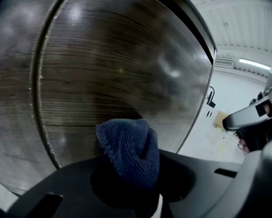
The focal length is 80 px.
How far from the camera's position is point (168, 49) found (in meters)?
0.10

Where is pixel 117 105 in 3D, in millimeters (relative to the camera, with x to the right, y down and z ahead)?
(-25, -5, 103)

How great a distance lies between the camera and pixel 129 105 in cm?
11.0

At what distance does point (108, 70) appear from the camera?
82 millimetres

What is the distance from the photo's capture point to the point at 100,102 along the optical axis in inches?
3.65

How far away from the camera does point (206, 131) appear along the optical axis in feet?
3.53

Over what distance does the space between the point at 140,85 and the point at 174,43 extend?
0.09m

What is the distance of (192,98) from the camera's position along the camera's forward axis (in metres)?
0.17

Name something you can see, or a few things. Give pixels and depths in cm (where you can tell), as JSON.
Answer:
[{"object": "bunched blue cloth", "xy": [126, 149]}, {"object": "brown wood-grain cabinet door", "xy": [122, 67], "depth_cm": 8.7}]

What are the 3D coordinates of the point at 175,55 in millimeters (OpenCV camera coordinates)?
(65, -90, 106)

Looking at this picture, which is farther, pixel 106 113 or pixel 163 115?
pixel 163 115

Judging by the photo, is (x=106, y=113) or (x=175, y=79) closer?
(x=106, y=113)

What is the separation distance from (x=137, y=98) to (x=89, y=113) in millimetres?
68

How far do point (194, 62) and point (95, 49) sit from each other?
0.619 ft

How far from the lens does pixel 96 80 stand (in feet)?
0.27

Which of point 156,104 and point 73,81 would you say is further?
point 156,104

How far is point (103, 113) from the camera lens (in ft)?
0.33
